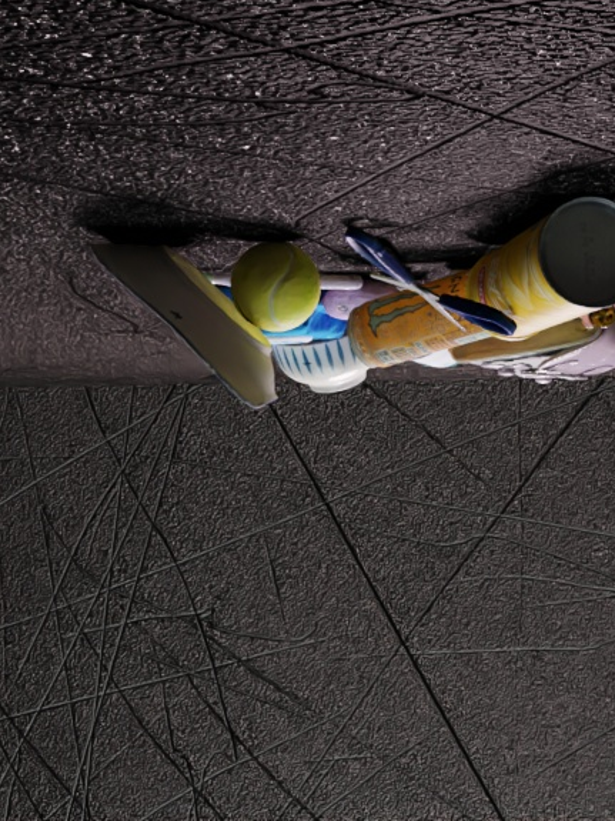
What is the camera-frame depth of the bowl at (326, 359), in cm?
133.1
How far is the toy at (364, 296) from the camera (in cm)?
118.5
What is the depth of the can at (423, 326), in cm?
108.2
